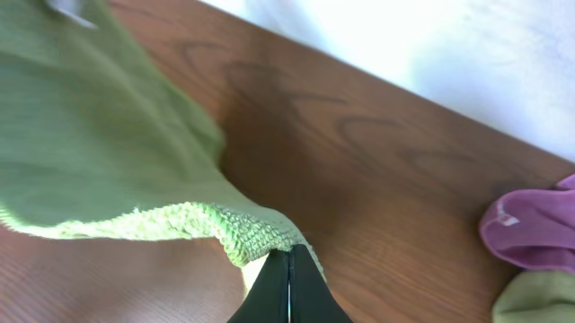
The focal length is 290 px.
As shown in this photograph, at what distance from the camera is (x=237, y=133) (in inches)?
16.92

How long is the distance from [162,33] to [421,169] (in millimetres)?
469

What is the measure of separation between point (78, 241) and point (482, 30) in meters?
0.571

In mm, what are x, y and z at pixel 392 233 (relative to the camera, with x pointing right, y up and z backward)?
(143, -98, -387)

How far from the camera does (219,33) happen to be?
49.3 cm

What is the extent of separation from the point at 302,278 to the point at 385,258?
343 millimetres

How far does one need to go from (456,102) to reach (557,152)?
0.539 feet

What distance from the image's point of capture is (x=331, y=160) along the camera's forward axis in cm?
42.0

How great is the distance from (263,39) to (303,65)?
0.083 m

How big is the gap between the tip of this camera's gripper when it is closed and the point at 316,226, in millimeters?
300

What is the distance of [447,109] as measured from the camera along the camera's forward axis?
456 mm

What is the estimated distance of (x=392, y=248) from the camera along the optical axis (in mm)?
380

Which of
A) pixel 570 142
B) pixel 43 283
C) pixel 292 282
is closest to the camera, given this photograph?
pixel 292 282

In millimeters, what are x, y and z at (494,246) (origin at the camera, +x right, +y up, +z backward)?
(272, -112, -374)

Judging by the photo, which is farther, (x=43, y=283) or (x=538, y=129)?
(x=538, y=129)

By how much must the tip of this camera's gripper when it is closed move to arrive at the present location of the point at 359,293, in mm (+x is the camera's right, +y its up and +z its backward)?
(93, -132, -266)

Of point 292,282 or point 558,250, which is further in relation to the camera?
point 558,250

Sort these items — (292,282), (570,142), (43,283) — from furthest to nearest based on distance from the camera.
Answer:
(570,142)
(43,283)
(292,282)

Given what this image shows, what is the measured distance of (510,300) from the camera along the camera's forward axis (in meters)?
0.347

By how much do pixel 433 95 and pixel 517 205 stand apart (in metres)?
0.194

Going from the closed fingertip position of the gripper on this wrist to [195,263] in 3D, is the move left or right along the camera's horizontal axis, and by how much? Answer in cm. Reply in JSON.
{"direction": "left", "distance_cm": 11.3}

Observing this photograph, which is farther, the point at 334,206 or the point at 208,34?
the point at 208,34

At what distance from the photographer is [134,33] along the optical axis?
1.595 ft

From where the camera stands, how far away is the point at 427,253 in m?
0.380

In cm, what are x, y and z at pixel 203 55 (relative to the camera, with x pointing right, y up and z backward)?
(-13.3, 17.2, -47.6)

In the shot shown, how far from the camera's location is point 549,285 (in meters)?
0.341

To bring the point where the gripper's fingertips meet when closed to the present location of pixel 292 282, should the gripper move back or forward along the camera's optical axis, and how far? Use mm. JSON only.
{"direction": "back", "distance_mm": 24}
